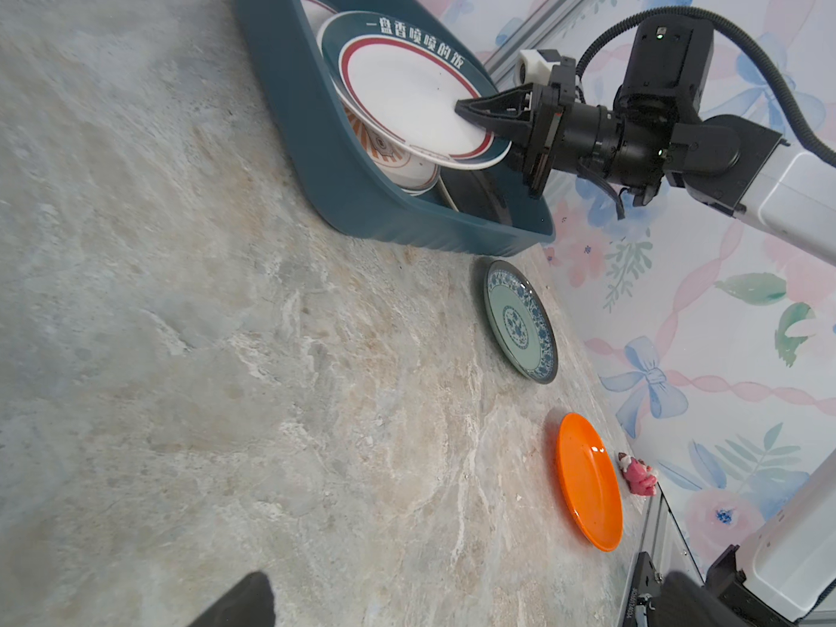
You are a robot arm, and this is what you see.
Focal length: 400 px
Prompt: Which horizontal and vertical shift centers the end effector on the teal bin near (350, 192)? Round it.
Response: Left 8cm / up 6cm.

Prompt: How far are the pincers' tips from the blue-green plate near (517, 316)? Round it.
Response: ~42cm.

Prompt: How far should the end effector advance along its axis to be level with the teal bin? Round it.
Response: ~22cm.

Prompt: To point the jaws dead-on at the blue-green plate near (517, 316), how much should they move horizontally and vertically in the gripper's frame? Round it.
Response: Right 6cm / down 9cm.

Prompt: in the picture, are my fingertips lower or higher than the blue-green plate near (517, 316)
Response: Lower.

